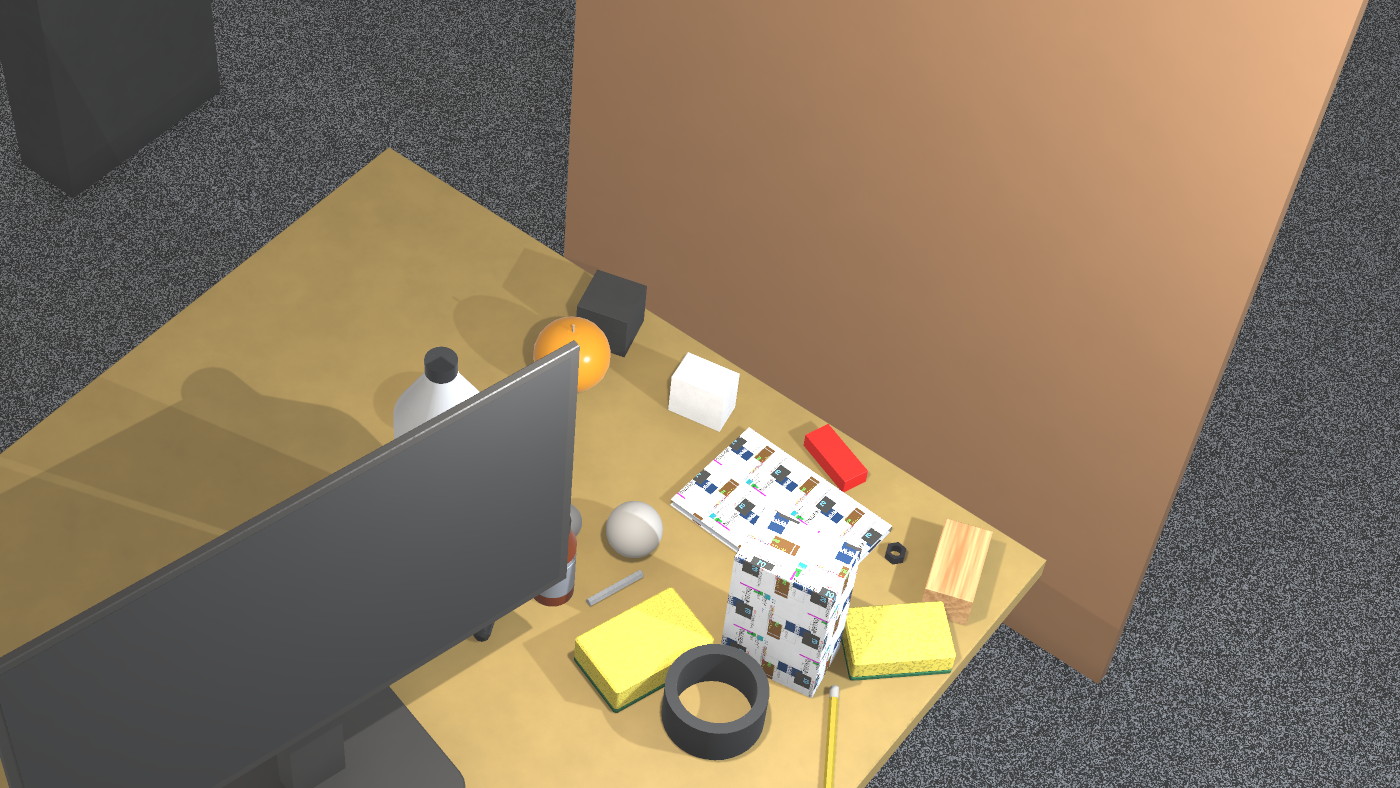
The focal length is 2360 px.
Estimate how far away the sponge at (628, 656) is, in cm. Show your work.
True size ~ 12.0 cm
Opposite edges: (588, 679), (697, 619)
Size in pixels = sqrt((697 - 588)**2 + (679 - 619)**2) = 124 px
Distance from the camera = focal length * true size / size in pixels = 2360 * 12.0 / 124 = 228.4 cm
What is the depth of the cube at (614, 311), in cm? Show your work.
True size ~ 6.8 cm
Opposite edges: (583, 295), (640, 325)
Size in pixels = sqrt((640 - 583)**2 + (325 - 295)**2) = 64 px
Distance from the camera = focal length * true size / size in pixels = 2360 * 6.8 / 64 = 250.8 cm
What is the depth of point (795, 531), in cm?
218.0
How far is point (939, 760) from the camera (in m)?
2.995
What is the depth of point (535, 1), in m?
3.841
